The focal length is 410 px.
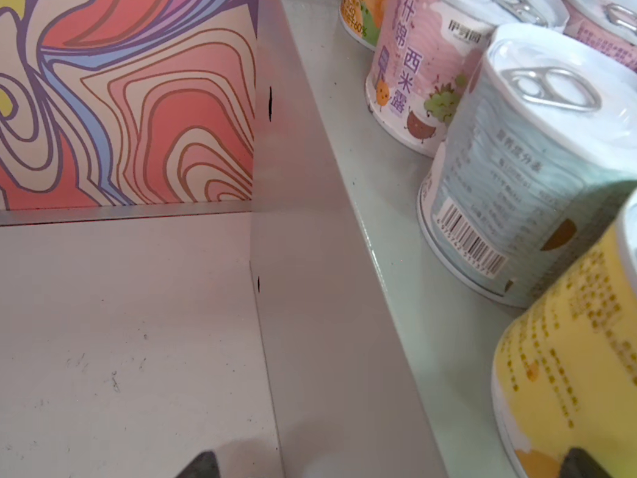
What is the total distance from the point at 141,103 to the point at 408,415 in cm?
49.9

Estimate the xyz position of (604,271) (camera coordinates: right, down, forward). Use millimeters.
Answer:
(63, 7, 81)

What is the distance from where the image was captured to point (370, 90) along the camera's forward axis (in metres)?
0.199

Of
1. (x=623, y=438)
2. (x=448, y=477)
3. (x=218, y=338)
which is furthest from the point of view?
(x=218, y=338)

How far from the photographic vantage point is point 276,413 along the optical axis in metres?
0.431

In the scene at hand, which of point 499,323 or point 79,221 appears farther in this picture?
point 79,221

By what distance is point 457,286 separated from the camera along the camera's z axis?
0.142 m

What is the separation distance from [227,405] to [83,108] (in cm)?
34.9

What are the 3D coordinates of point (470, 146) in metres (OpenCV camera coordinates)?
(0.048, -0.027, 0.123)

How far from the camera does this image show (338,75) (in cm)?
21.4

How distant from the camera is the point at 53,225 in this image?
1.844 feet

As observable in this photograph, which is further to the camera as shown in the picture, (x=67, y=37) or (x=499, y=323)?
(x=67, y=37)

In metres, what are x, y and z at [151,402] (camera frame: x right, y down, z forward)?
(-0.163, 0.154, 0.446)

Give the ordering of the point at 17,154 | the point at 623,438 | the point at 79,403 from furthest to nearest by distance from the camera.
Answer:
1. the point at 17,154
2. the point at 79,403
3. the point at 623,438

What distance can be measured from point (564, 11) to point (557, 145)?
10.5cm

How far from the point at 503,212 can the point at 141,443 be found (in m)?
0.422

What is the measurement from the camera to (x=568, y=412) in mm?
88

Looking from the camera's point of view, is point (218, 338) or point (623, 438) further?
point (218, 338)

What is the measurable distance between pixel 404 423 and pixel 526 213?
0.237 ft

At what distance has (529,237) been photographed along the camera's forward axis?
0.115 metres

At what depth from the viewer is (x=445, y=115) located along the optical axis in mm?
169

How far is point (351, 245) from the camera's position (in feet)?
0.539

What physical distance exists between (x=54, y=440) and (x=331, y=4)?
42.6 centimetres
